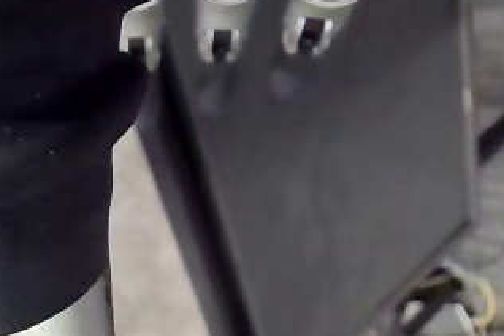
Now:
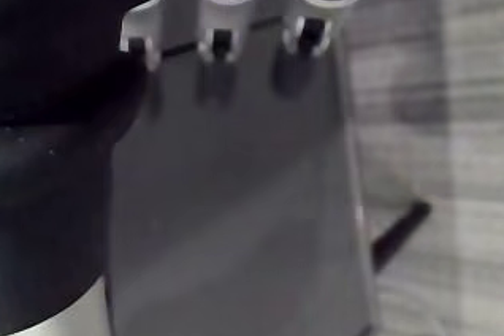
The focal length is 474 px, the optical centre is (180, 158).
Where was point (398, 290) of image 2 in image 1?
[497, 194]
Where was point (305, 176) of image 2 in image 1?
[407, 56]
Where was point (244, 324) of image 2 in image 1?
[340, 204]
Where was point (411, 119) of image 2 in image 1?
out of view
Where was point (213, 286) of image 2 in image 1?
[310, 162]
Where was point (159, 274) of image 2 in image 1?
[258, 145]
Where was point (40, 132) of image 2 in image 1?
on the gripper
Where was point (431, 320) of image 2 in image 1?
out of view
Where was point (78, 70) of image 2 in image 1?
on the gripper
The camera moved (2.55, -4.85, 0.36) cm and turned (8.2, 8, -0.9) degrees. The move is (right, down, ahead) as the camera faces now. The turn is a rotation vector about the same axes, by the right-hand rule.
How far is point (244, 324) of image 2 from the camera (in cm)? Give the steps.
In image 1: (340, 204)
Lens distortion: small
Without the rotation = (340, 204) rotated by (-8.2, -8, 0.9) degrees = (271, 273)
Disparity in y = 273 - 324 = -51 px
Pixels from centre = 273 - 158 = 115 px
Depth = (focal length * move down - pixels from centre * move ahead) / disparity = (474 * (-4.85) - 115 * 0.36) / (-51) = (-2298.9 - 41.4) / (-51) = -2340.3 / (-51) = 45.9 cm
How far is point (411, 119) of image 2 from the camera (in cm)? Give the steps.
In image 1: out of view, so can't triangulate
Estimated depth ~ 67.4 cm
